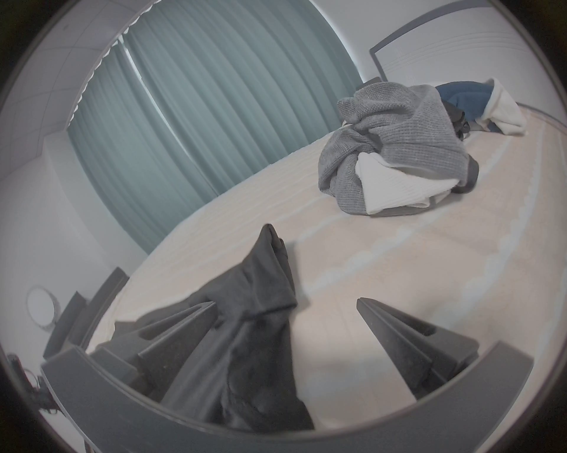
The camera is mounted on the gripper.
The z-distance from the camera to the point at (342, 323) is 9 cm.
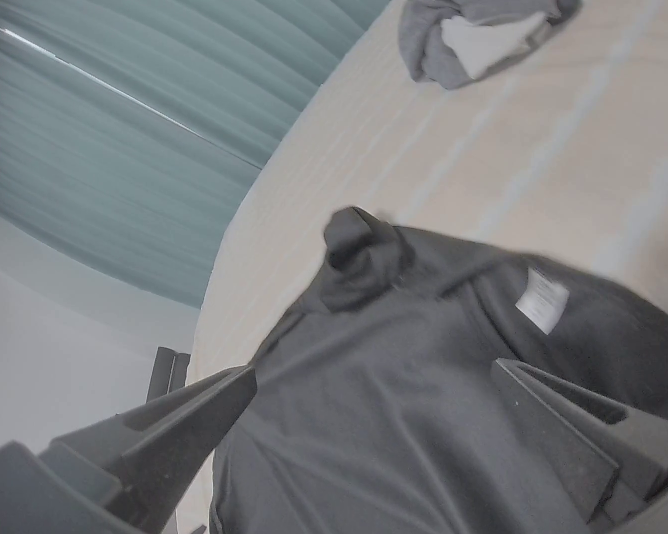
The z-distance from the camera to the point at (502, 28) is 14 cm.
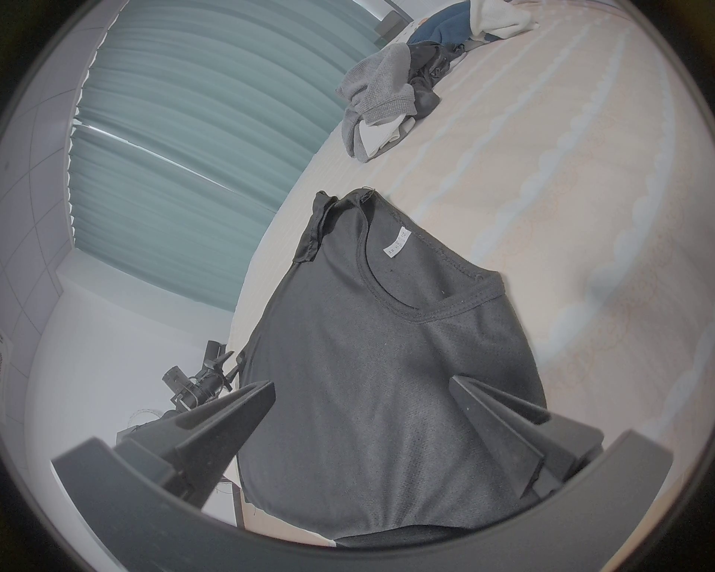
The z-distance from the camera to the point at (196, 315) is 201 cm.
